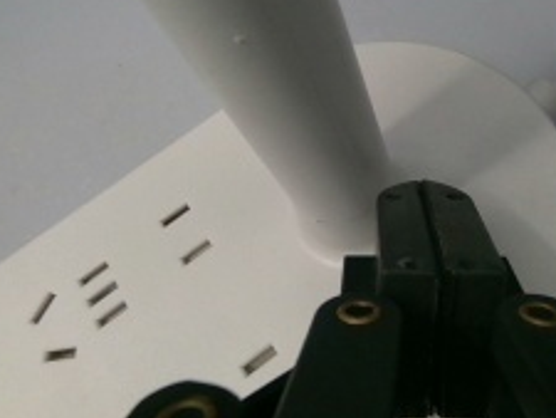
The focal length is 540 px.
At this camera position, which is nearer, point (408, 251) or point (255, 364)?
point (408, 251)

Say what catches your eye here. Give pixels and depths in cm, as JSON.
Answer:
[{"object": "stem", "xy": [250, 48], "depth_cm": 6.8}]

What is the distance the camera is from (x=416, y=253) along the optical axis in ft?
0.243

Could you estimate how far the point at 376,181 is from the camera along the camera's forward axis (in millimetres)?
89

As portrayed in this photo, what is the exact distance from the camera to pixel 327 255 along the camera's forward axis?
122mm

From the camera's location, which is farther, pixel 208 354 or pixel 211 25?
pixel 208 354

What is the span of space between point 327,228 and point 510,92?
6.4cm

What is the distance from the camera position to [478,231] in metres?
0.078

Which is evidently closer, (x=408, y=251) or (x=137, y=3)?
(x=408, y=251)

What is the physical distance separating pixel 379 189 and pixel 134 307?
72 mm

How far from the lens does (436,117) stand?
12.8 cm

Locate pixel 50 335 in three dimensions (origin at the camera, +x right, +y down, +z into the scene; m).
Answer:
(-0.053, 0.030, 0.140)

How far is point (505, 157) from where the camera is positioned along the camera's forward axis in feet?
0.386

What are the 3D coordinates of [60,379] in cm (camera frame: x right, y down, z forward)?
(-4.9, 3.9, 13.4)

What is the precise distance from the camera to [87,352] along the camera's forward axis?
0.134 metres

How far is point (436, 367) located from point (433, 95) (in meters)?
0.080

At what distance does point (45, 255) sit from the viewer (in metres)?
0.152

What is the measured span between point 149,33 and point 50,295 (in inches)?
4.86
